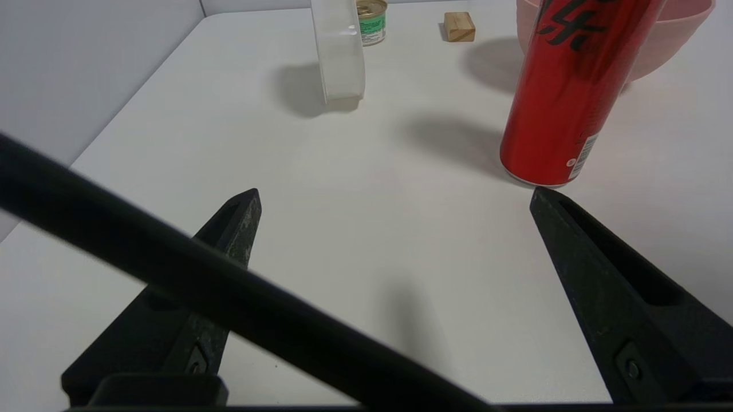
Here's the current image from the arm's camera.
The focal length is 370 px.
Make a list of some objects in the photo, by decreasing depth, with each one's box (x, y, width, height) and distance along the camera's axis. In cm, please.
1. wooden block: [444, 12, 31, 30], 43.5 cm
2. red soda can: [501, 0, 164, 187], 19.1 cm

